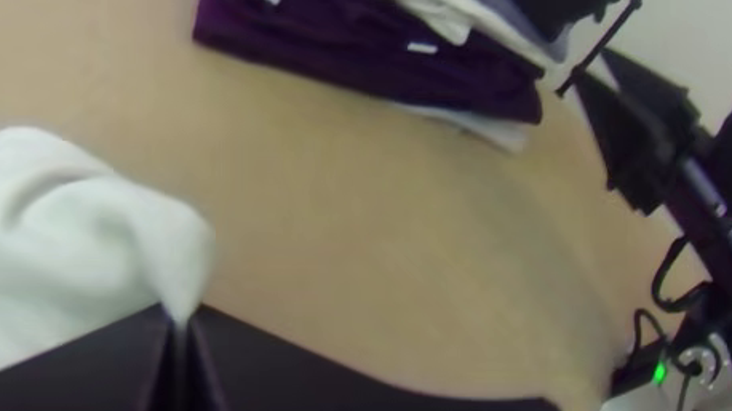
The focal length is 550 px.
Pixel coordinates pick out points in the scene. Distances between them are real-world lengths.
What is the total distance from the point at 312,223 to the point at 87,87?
0.188 metres

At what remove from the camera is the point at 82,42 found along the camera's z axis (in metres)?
0.367

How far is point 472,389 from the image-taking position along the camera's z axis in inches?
14.70

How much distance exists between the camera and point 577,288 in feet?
1.581

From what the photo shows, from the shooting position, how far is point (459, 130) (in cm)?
51.0

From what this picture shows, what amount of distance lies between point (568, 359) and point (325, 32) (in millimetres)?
334

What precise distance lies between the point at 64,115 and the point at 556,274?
0.422m

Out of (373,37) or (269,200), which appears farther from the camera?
(373,37)

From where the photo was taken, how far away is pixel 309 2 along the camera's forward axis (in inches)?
16.62

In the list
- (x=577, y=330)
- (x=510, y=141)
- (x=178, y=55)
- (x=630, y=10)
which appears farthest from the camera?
(x=630, y=10)

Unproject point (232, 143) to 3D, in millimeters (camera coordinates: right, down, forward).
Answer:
(-94, -44, 383)

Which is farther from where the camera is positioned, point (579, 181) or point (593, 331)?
point (579, 181)

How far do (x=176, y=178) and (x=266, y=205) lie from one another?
6.3cm

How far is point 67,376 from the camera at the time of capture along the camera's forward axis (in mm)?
56

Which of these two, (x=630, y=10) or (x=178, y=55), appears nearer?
(x=178, y=55)

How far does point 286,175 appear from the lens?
15.36 inches

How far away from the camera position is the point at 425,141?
479 millimetres

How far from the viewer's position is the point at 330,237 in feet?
1.247

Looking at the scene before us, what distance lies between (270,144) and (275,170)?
2.3cm

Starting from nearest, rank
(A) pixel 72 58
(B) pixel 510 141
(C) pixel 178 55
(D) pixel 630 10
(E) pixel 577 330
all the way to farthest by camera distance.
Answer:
(A) pixel 72 58 → (C) pixel 178 55 → (E) pixel 577 330 → (B) pixel 510 141 → (D) pixel 630 10

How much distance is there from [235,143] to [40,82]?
0.149m

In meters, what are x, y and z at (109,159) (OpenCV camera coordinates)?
(-0.165, -0.030, 0.329)

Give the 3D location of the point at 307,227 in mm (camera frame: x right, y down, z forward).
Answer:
(-40, 15, 375)
